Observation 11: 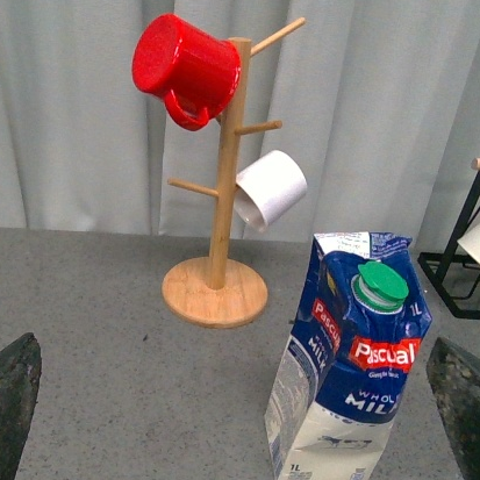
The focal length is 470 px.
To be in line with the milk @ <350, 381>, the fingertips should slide 0.091 metres right.
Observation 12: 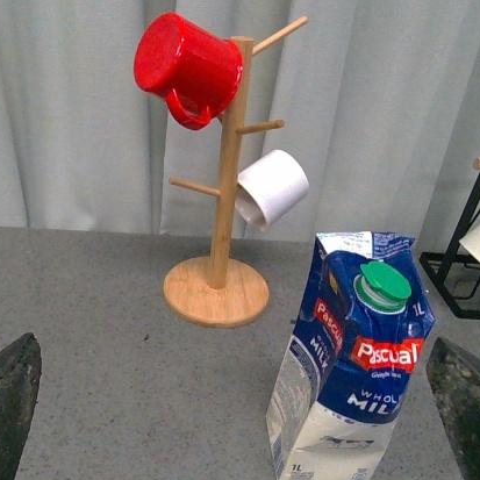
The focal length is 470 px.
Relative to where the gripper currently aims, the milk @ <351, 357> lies 0.089 metres right and 0.120 metres down.
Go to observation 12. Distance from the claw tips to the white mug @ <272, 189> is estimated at 0.412 metres.
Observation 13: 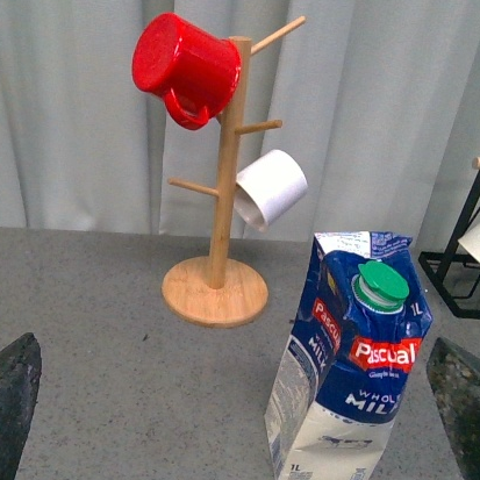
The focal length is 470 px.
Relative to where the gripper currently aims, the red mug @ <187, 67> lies 0.009 metres left and 0.019 metres up.
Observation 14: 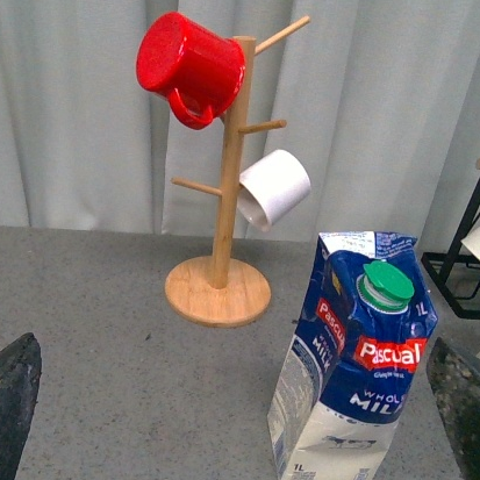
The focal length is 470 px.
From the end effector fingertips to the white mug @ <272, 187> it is 0.412 metres.
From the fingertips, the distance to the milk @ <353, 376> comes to 0.209 metres.
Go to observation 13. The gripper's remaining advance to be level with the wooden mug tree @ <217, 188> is 0.391 metres.
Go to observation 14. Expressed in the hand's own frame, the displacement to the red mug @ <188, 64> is 0.008 metres left, 0.022 metres up and 0.323 metres forward.
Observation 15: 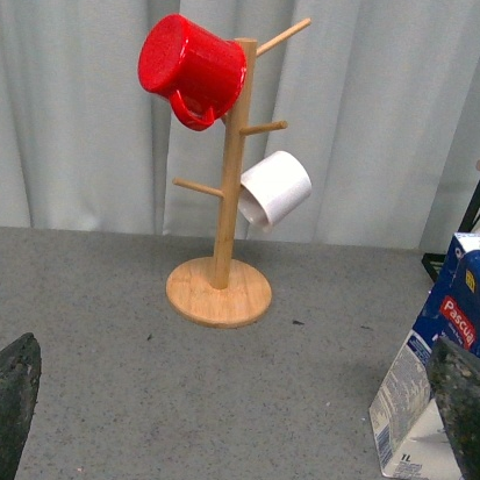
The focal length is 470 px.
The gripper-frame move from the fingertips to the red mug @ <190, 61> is 0.007 metres left, 0.023 metres up and 0.324 metres forward.
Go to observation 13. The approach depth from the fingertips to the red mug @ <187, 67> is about 0.325 metres.
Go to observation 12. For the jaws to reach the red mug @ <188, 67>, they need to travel 0.008 metres left, 0.019 metres up and 0.324 metres forward.
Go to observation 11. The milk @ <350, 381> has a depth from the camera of 0.286 metres.
